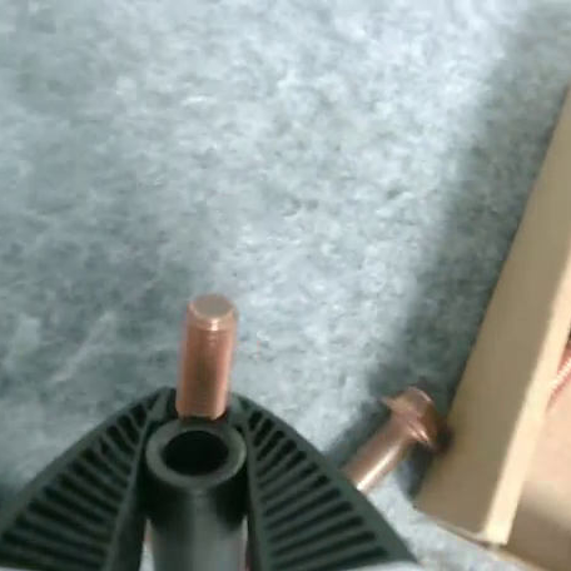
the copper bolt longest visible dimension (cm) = 2.4
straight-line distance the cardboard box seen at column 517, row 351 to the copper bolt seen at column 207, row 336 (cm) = 8.6
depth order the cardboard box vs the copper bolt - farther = cardboard box
